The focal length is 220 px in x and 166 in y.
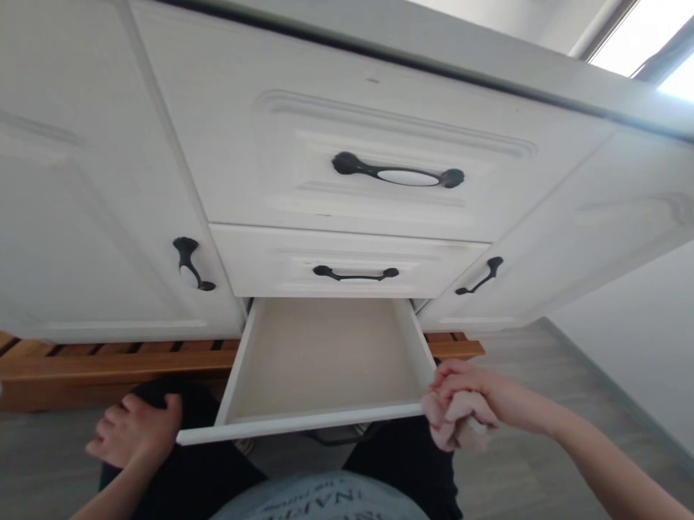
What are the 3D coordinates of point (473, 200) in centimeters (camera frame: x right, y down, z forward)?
(15.6, -9.7, 26.4)

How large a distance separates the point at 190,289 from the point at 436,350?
0.658 meters

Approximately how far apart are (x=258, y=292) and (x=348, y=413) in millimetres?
274

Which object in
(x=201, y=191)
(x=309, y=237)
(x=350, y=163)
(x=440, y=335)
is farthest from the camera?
(x=440, y=335)

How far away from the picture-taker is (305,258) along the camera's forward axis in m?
0.332

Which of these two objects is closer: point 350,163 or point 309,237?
point 350,163

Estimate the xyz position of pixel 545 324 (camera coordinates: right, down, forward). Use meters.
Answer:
(1.135, 0.489, 1.224)

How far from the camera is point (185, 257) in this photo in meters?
0.293

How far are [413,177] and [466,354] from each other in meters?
0.731

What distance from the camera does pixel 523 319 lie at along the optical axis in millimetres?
672

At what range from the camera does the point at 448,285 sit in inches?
17.20

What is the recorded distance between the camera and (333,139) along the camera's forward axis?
7.60 inches

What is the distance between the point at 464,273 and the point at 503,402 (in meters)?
0.242

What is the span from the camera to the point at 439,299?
0.480m

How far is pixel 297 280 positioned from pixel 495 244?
33.0 centimetres

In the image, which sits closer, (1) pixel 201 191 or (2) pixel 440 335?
(1) pixel 201 191

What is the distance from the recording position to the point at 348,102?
16.8 cm

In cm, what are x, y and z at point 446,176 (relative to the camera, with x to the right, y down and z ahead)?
(10.0, -11.1, 21.7)

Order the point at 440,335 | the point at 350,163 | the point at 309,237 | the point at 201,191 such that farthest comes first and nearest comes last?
1. the point at 440,335
2. the point at 309,237
3. the point at 201,191
4. the point at 350,163

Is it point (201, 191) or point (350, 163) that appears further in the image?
point (201, 191)

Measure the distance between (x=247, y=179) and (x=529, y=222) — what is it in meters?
0.371

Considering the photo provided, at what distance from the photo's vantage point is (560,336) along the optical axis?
4.011ft

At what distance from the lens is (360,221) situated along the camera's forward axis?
0.275 metres
